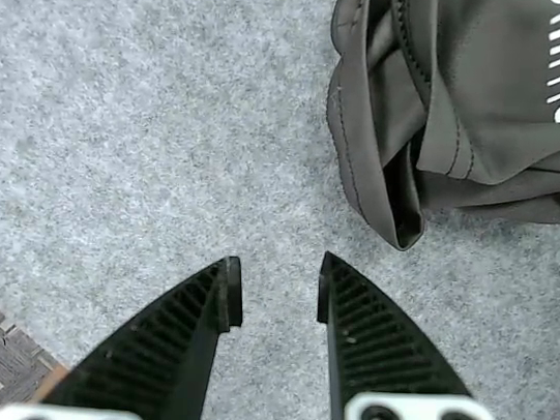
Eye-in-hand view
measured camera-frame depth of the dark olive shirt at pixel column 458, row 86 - 155 millimetres
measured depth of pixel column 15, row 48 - 201 millimetres
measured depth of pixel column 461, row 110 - 161 millimetres
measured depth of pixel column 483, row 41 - 146 millimetres
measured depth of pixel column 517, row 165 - 164 millimetres
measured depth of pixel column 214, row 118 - 211 millimetres
